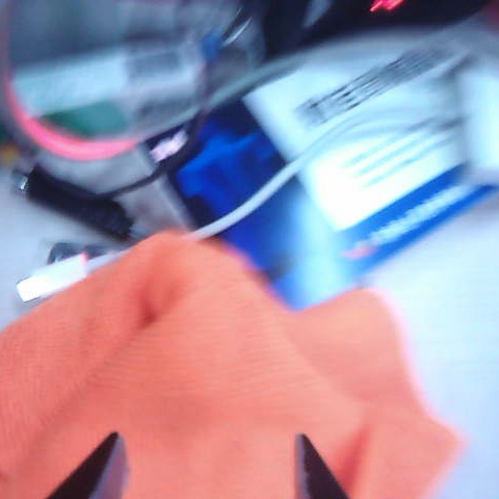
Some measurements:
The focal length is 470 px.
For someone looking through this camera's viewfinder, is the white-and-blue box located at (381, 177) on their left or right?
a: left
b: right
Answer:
b: right
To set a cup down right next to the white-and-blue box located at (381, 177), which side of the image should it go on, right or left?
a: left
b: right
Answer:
b: right
